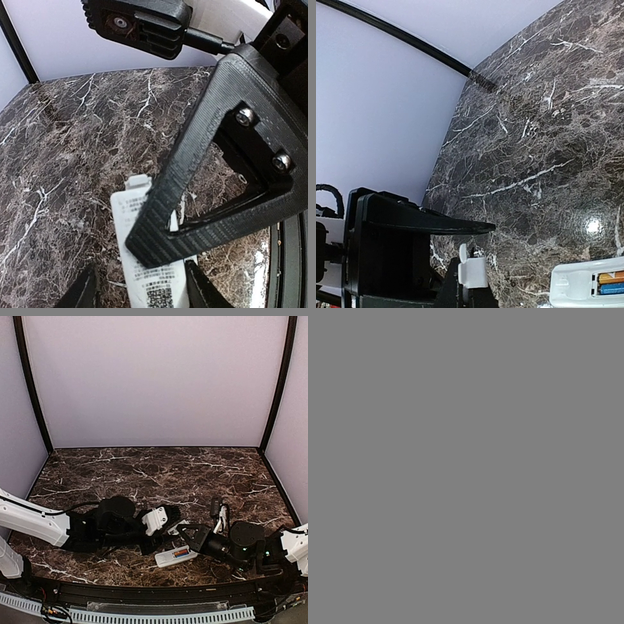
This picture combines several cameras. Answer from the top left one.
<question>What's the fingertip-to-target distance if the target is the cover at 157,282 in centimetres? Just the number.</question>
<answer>1.8</answer>
